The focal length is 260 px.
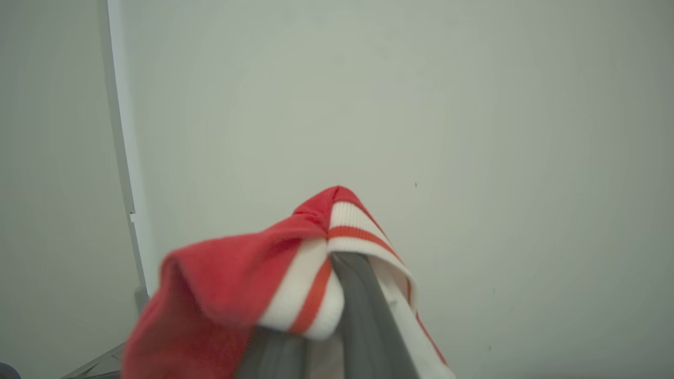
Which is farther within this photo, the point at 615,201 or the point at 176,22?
the point at 176,22

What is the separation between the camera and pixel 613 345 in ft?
1.336

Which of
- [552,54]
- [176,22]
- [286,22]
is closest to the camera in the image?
[552,54]

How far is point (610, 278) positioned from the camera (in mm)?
399

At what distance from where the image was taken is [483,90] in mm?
430

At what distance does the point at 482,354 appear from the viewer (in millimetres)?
501

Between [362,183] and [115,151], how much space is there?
78.7 centimetres

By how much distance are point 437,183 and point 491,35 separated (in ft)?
0.862

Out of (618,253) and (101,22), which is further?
(101,22)

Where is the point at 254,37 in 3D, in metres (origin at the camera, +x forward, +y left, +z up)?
(0.584, 0.185, 0.353)

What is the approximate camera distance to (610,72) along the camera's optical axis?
0.358m

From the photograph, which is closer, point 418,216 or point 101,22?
point 418,216

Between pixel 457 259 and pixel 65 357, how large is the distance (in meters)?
1.135

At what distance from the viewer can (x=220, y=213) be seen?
73.2 centimetres

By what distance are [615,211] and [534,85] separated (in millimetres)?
239

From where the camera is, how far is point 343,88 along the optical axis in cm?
52.7

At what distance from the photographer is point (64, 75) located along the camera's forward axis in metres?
0.634

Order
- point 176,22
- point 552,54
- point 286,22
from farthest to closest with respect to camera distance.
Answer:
1. point 176,22
2. point 286,22
3. point 552,54

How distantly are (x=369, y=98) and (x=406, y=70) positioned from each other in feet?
0.276

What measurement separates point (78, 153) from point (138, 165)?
0.500 feet

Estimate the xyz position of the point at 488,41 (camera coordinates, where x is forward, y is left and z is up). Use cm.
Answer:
(41.1, -25.4, 24.5)

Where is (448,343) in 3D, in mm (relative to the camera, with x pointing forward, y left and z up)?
(525, -236, -320)

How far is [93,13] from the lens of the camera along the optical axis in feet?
2.087
